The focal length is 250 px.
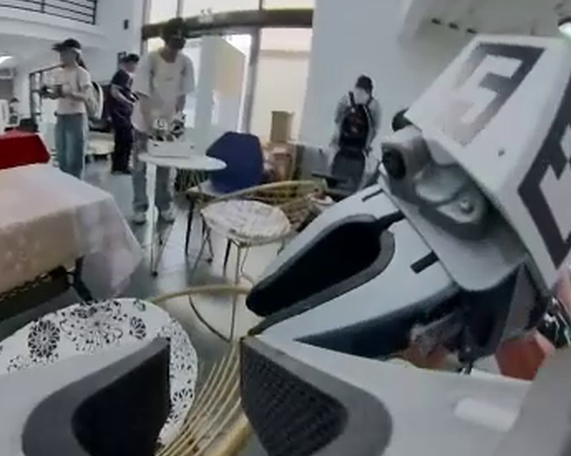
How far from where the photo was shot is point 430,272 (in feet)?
0.332

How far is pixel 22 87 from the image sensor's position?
269.5cm

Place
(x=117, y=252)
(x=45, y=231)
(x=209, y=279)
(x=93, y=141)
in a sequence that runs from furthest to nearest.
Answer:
(x=93, y=141), (x=209, y=279), (x=117, y=252), (x=45, y=231)

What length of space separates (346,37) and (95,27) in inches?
185.28

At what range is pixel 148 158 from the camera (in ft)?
3.804

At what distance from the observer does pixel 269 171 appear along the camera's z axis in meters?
3.141

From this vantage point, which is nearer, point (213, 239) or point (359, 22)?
point (213, 239)

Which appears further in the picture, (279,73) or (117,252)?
(279,73)

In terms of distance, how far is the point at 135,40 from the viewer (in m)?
3.510

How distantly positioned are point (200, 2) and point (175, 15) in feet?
1.870

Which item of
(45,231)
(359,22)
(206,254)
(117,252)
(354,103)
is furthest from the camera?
(359,22)

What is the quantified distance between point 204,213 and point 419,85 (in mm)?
3468

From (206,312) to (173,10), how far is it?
17.497 feet

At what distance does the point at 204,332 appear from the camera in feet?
3.690

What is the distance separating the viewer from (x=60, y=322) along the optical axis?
0.385 m

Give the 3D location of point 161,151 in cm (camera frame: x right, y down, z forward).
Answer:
(-68.2, -44.1, 125.6)

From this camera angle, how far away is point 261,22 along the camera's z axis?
3.385m

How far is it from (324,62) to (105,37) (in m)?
4.478

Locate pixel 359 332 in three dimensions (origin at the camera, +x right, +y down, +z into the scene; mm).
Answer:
(33, 44, 108)

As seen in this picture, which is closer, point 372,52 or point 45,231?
point 45,231

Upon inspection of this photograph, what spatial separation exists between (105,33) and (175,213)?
189.64 inches

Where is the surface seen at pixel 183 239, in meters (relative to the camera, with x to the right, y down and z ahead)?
(-0.782, 0.097, 1.830)

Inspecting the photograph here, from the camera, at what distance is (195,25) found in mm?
3543
